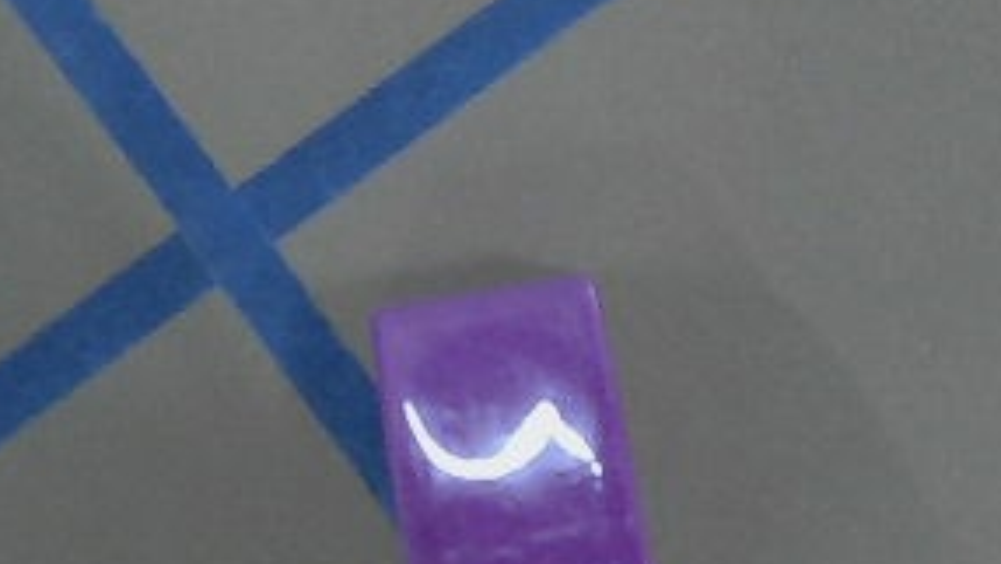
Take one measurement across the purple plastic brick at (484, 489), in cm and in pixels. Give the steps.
Real span ~ 3.2 cm
Edge pixels: (396, 506), (633, 461)
Span in the image = sqrt((633 - 396)**2 + (506 - 461)**2) = 241 px
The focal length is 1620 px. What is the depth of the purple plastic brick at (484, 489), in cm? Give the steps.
Depth = focal length * real span / span in the image = 1620 * 3.2 / 241 = 21.5 cm
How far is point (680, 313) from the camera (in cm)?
23.8
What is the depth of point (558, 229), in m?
0.239
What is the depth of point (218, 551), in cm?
23.9
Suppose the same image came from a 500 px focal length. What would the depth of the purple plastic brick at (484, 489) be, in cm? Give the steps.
Depth = focal length * real span / span in the image = 500 * 3.2 / 241 = 6.6 cm
